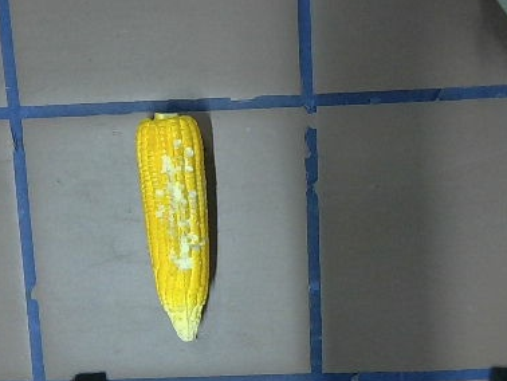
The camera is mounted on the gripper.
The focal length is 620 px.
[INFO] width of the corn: 4.6 cm
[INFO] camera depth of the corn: 45.6 cm
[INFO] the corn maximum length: 18.0 cm
